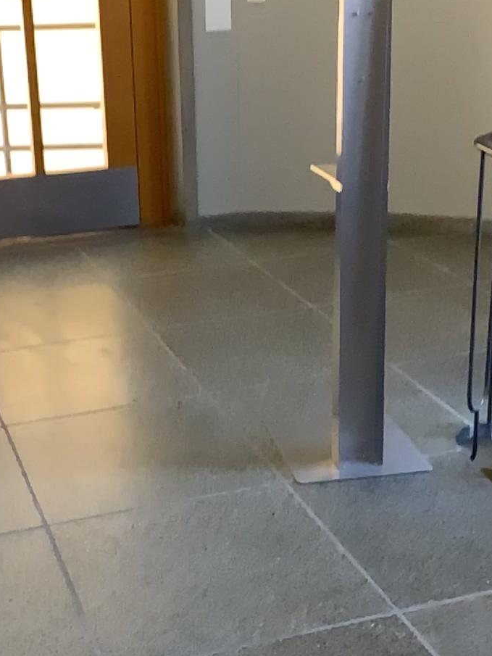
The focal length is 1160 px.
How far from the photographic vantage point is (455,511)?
10.3ft

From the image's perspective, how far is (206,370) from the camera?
13.3 ft

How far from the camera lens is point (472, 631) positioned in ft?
8.60

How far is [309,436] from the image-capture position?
357 centimetres

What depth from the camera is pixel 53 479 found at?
3.31 meters

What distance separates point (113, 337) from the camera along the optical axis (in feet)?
14.3

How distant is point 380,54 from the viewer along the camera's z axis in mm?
3100

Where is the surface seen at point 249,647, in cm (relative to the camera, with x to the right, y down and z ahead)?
(1, 70, 257)

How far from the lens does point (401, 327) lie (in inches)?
171

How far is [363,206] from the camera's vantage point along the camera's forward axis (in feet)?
10.4
